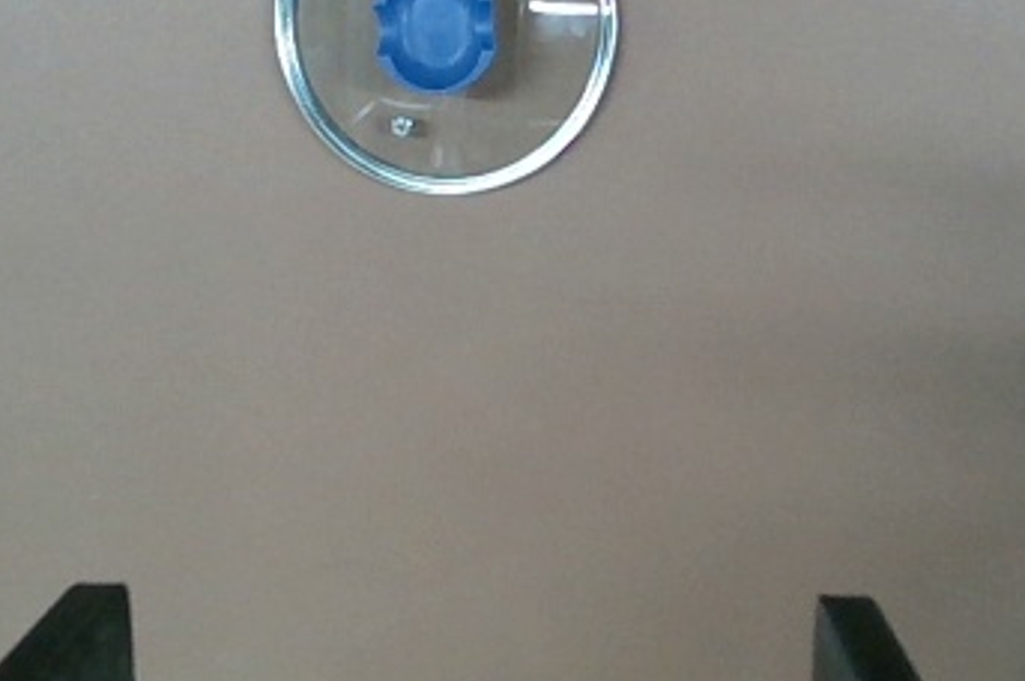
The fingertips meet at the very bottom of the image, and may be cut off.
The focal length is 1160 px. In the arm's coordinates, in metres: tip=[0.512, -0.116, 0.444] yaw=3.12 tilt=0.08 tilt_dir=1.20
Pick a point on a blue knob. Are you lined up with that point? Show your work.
Blue knob: pixel (434, 4)
Spot straight below the gripper: (552, 200)
Offset right in the image ≈ -0.050 m
Offset up in the image ≈ 0.101 m
Image right, in the arm's axes = (cos(yaw), sin(yaw)) = (cos(3.12), sin(3.12)) = (-1.000, 0.022)
Image up, in the arm's axes = (-sin(yaw), cos(yaw)) = (-0.022, -1.000)
Move = offset right × image right + offset up × image up = -0.050 × (-1.000, 0.022) + 0.101 × (-0.022, -1.000) = (0.048, -0.102) m
Target = tip + move = (0.512, -0.116) + (0.048, -0.102) = (0.560, -0.218) m
Distance to move = √(0.048² + (-0.102)²) = 0.113 m
Lined up (within 0.02 m)? 0.113 ≥ 0.02, so no
